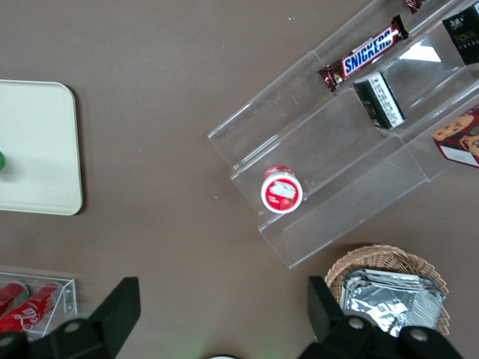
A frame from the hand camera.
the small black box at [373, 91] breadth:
3.8 centimetres
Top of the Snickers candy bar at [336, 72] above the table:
4.9 centimetres
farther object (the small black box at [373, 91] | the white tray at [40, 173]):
the white tray
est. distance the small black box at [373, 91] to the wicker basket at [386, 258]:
32.1 centimetres
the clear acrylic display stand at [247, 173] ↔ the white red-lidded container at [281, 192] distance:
10.2 centimetres
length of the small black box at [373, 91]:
7.6 centimetres
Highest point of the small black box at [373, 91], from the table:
14.4 centimetres
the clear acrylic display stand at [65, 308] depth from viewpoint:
65.4 centimetres
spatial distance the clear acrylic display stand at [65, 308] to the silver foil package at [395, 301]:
69.7 centimetres
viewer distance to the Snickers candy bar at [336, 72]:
46.2 centimetres
